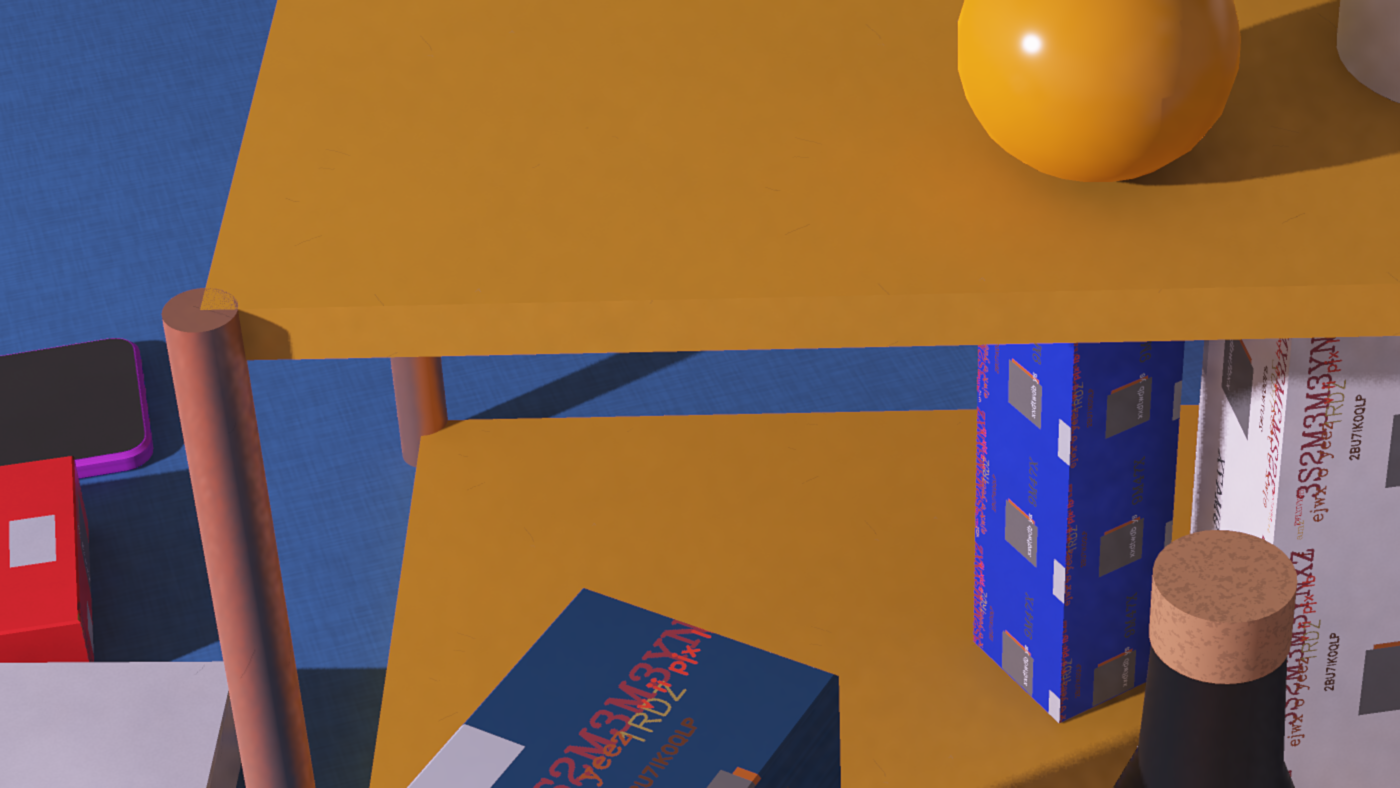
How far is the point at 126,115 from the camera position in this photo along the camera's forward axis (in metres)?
1.259

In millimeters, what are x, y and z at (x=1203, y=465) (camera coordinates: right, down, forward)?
(140, 20, 871)

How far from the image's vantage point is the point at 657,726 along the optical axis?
0.652m

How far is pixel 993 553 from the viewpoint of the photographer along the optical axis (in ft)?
3.063

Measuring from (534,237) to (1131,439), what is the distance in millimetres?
244

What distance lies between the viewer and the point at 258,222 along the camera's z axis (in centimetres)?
71.6

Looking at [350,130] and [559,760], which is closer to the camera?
[559,760]

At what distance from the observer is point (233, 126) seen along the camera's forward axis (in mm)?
1249

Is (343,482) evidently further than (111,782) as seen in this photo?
Yes

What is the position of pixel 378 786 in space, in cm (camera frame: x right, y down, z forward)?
(-9.5, 11.6, 92.7)

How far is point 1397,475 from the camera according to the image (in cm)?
80.3

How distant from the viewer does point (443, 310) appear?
0.688m

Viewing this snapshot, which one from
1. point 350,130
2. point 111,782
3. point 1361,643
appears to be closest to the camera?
point 350,130

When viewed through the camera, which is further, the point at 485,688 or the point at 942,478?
the point at 942,478

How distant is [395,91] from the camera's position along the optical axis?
29.87 inches

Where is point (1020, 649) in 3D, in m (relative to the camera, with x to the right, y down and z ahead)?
(0.096, 0.077, 0.940)

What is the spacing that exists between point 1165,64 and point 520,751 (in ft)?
0.665

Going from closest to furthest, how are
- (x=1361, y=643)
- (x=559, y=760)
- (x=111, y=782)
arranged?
(x=559, y=760) < (x=1361, y=643) < (x=111, y=782)

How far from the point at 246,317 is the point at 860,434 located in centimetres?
39.4

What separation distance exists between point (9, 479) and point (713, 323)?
409 millimetres

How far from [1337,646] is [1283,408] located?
0.085 metres

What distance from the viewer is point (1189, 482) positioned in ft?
3.360

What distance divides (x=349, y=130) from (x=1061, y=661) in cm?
29.4
